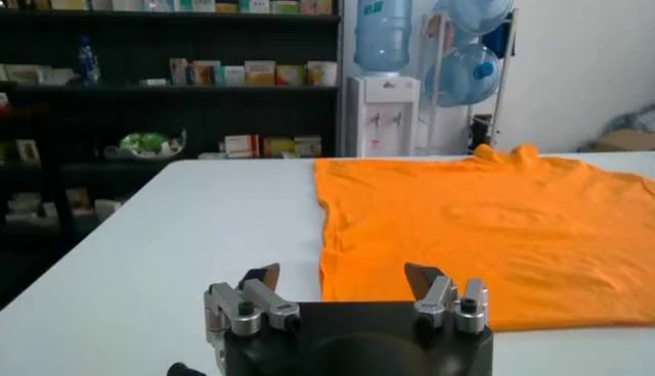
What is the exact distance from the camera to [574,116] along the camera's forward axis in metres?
2.084

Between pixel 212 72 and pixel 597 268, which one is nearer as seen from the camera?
pixel 597 268

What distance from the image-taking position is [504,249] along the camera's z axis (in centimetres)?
38.1

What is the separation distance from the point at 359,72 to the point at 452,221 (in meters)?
1.400

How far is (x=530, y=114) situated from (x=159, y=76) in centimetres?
217.1

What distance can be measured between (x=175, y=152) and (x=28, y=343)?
1627 millimetres

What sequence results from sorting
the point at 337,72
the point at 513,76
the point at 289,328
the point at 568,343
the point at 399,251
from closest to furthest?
1. the point at 289,328
2. the point at 568,343
3. the point at 399,251
4. the point at 337,72
5. the point at 513,76

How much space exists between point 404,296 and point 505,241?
0.168 meters

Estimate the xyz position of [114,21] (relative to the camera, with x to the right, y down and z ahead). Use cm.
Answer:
(-106.3, -82.9, 164.4)

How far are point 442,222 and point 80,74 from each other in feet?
6.061

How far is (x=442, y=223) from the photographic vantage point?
17.26 inches

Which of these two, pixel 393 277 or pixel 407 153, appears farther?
pixel 407 153

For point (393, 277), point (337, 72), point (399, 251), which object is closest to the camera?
point (393, 277)

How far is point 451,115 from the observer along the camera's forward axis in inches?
78.16

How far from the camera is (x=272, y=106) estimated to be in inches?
72.94

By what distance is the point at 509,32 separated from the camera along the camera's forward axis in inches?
60.60

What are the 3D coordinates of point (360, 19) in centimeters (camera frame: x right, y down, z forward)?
(14.4, -77.4, 152.7)

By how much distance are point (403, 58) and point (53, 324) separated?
1.623 metres

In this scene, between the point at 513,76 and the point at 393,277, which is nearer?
the point at 393,277

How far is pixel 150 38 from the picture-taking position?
1704 millimetres

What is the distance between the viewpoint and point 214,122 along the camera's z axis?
185.9 centimetres

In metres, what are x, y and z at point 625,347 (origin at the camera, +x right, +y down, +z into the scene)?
(0.232, 0.124, 0.261)

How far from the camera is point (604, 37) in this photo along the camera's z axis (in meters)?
1.917
